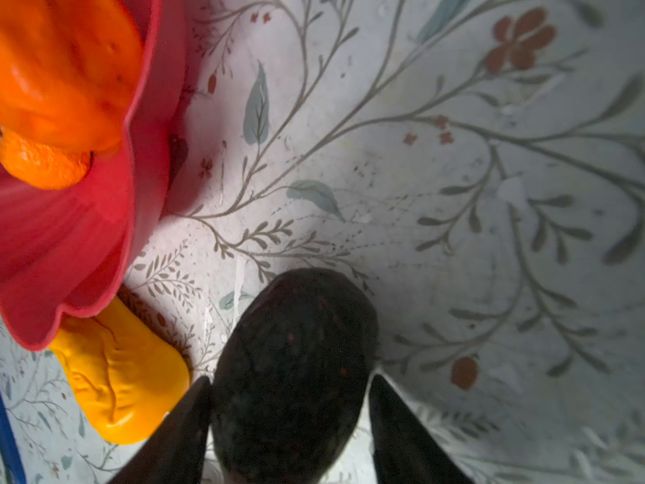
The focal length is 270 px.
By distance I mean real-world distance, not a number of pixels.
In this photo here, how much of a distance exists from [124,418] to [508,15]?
20.3 centimetres

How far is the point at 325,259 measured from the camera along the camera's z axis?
0.365 ft

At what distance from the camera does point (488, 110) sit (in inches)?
3.39

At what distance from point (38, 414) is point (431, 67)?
0.431m

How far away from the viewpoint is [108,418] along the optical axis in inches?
4.61

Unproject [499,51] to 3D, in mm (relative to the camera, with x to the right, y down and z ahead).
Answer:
(50, -52, 84)

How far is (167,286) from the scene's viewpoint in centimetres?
15.3

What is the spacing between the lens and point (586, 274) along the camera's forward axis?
82 millimetres

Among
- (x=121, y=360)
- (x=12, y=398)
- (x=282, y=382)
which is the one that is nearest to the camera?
(x=282, y=382)

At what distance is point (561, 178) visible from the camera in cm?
8.2

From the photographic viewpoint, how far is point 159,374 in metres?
0.132

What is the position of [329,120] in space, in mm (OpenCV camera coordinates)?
(2, -44, 105)

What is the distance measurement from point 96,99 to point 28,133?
34 mm

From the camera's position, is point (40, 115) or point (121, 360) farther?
point (121, 360)

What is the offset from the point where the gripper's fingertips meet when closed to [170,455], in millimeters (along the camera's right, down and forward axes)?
(-23, -2, -35)

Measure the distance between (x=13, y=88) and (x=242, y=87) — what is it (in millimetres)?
85

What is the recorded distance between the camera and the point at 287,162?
113 millimetres

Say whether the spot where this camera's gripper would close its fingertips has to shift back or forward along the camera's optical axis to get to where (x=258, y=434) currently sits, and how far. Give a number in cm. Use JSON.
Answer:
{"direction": "back", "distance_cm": 2.1}

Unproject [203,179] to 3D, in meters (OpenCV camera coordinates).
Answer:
(-0.061, -0.030, 0.132)

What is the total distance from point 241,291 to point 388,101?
0.324 ft

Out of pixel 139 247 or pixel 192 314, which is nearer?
pixel 139 247

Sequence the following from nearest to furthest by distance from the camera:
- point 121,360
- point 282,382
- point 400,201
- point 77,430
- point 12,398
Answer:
point 282,382
point 400,201
point 121,360
point 77,430
point 12,398

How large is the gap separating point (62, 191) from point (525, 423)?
284mm

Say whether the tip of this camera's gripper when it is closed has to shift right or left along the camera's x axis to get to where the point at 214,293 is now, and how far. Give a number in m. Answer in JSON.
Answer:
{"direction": "left", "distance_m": 0.045}

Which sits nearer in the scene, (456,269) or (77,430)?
(456,269)

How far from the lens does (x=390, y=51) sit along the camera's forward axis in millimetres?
94

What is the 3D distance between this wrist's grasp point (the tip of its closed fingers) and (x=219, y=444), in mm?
26
